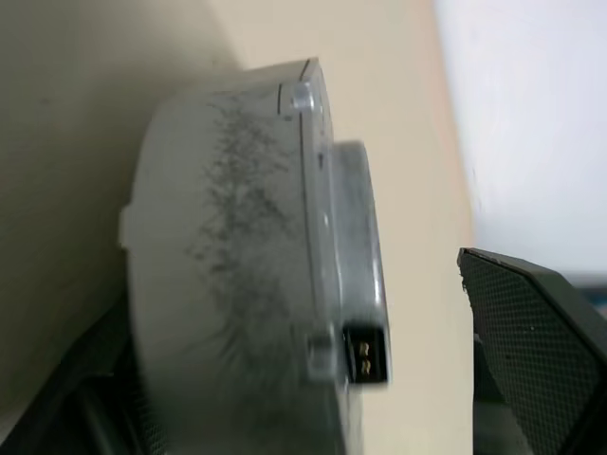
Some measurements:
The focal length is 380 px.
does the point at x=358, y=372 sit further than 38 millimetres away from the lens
yes
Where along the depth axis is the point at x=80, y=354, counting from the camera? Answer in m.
It's roughly 0.063 metres from the lens.
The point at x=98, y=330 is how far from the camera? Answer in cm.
6.6 centimetres or so.
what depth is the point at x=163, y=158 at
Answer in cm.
Depth: 6.5 centimetres.
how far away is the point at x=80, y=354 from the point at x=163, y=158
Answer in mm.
Roughly 36 millimetres.
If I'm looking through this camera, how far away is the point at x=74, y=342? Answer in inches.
I'd say 2.6 inches.
